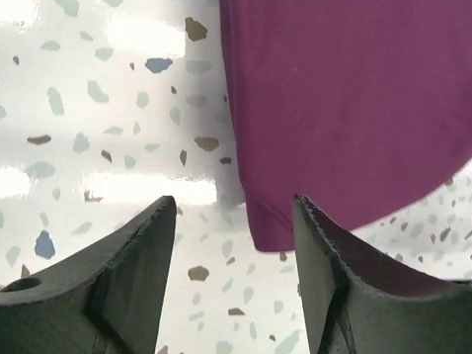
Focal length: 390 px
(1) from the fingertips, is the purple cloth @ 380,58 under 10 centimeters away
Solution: No.
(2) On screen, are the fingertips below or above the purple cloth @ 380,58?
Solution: Below.
